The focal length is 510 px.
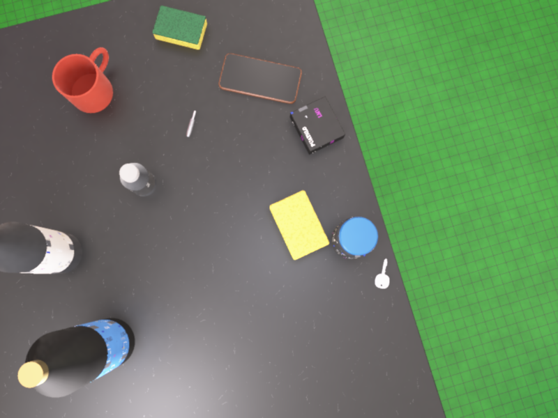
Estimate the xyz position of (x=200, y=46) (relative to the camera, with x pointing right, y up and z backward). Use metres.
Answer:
(-0.154, 0.320, -1.000)

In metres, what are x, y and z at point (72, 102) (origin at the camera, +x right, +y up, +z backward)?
(-0.378, 0.195, -0.933)

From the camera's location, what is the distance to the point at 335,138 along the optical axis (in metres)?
0.95

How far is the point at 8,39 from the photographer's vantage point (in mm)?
998

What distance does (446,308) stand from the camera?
1.78m

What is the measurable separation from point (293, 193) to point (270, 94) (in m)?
0.20

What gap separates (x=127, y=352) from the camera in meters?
0.88

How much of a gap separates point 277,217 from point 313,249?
88mm

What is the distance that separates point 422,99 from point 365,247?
120.0 centimetres

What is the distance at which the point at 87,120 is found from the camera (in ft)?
3.21

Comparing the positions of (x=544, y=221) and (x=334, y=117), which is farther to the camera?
(x=544, y=221)

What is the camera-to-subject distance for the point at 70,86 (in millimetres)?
975

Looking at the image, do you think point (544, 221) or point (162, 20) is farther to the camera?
point (544, 221)

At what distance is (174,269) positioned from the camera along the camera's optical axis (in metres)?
0.94

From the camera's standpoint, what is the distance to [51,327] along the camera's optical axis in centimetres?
92.5

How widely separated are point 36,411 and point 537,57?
1.96 metres
